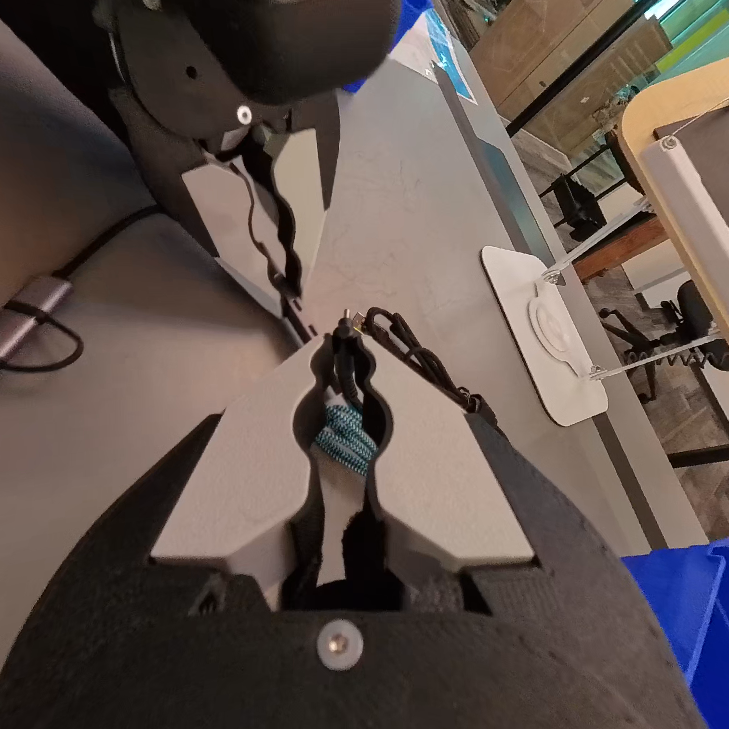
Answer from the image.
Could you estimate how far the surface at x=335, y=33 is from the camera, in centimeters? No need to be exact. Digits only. 9
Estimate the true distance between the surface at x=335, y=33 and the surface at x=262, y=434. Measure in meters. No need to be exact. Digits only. 0.09
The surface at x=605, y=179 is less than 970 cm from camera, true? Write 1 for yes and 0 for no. 1
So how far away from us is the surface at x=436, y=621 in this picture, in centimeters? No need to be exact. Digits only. 5
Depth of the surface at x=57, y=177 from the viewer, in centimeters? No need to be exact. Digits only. 20
